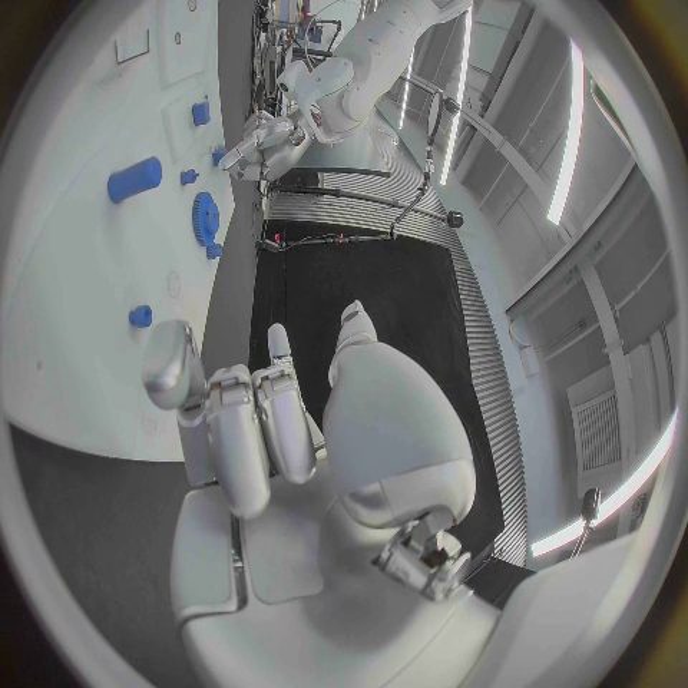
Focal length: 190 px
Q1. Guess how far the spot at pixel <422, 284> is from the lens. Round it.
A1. about 125 cm

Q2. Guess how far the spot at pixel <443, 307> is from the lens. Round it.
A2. about 126 cm

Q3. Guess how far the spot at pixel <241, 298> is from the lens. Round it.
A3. about 48 cm

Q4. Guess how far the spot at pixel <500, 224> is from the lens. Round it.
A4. about 193 cm

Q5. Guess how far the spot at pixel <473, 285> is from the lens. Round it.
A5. about 147 cm

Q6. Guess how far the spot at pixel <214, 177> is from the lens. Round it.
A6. about 23 cm

